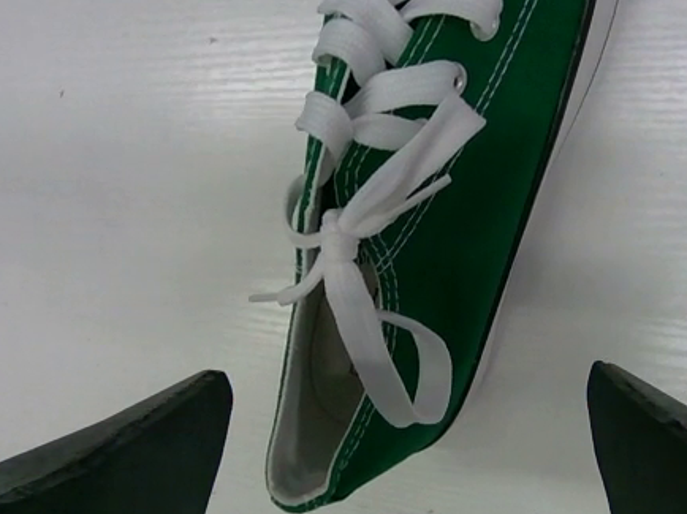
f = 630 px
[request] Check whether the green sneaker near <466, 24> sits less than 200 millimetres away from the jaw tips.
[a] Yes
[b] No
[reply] a
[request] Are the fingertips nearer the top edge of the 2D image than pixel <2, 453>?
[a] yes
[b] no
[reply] a
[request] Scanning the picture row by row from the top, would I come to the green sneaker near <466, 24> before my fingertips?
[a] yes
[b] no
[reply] a
